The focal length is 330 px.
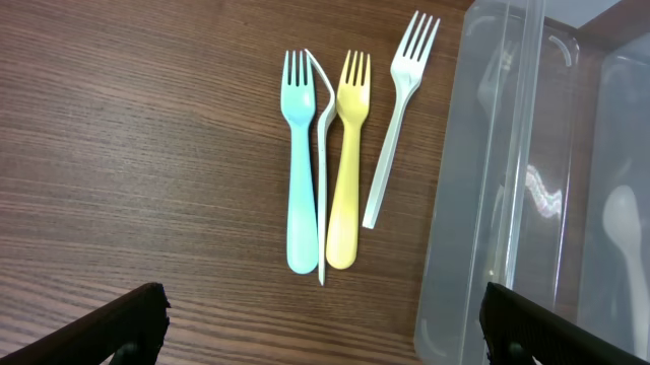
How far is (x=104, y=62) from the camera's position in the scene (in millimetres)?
228

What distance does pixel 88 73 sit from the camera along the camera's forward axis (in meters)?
0.225

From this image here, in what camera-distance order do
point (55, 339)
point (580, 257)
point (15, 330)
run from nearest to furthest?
point (55, 339) → point (15, 330) → point (580, 257)

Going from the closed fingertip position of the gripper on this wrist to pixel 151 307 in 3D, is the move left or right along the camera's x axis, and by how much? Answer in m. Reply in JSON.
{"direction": "left", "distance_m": 0.046}

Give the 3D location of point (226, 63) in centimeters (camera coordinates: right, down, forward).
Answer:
(-7.2, -8.9, 24.2)

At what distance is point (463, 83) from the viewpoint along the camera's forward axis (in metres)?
0.271

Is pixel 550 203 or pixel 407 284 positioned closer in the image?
pixel 407 284

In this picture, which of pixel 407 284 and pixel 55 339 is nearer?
pixel 55 339

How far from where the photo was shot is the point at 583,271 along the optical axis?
26.8cm

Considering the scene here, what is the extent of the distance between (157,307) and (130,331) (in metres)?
0.013

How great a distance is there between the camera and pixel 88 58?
0.743ft

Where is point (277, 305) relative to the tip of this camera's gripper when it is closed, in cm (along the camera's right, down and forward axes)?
(-3.2, 5.1, 13.2)

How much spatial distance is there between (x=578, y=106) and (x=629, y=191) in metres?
0.085

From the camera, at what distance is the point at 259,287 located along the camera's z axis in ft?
0.744

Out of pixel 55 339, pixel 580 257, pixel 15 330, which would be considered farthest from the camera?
pixel 580 257

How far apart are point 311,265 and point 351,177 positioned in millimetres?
68

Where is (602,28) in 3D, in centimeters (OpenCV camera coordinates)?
(23.7, -13.2, 27.8)

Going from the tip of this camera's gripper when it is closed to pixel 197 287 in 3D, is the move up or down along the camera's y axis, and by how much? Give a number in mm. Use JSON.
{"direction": "down", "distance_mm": 36}

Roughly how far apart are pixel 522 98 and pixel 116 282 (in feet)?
1.111

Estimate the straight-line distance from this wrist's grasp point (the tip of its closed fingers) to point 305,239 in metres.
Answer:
0.136

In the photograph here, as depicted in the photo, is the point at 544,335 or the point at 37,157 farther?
the point at 37,157

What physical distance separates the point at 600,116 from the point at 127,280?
1.313 ft

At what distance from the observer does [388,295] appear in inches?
9.46

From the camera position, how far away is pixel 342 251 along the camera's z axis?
233 mm

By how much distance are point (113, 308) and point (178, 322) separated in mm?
162

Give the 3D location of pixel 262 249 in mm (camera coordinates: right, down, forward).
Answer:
(-44, 46, 230)

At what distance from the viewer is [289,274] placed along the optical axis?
0.231 meters
